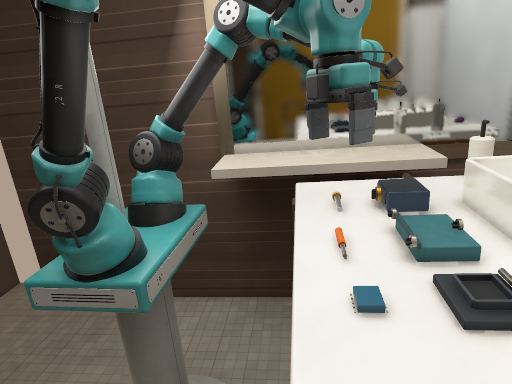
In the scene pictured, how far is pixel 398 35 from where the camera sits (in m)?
1.505

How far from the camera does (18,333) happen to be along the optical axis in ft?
6.214

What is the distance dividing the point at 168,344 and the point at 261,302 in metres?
1.011

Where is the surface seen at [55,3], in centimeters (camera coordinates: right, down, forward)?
(-27.6, -25.9, 47.6)

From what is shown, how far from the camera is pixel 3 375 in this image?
161.2 cm

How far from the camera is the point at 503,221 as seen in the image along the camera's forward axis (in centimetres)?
78.6

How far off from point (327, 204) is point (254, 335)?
0.980 m

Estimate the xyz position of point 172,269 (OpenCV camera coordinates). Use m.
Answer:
(-0.212, 0.197, 0.880)

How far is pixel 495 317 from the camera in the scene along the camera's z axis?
1.671 feet

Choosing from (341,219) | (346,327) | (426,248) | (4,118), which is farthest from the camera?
(4,118)

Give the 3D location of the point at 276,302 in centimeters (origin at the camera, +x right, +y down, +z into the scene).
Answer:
(11.7, 62.8, 196.7)

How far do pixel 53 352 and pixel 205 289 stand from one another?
0.814 m

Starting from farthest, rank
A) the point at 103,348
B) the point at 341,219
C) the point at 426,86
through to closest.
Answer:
the point at 103,348 → the point at 426,86 → the point at 341,219

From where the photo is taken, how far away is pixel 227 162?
159.1 cm

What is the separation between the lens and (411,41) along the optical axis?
150.7 centimetres

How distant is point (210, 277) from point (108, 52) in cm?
130.8

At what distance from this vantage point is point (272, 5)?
1.762ft

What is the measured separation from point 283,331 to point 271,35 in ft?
4.528

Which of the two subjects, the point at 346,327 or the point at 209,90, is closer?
the point at 346,327

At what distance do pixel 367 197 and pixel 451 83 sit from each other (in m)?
0.852

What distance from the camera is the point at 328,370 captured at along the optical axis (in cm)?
46.5

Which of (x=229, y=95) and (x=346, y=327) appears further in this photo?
(x=229, y=95)

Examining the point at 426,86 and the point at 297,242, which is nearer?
the point at 297,242
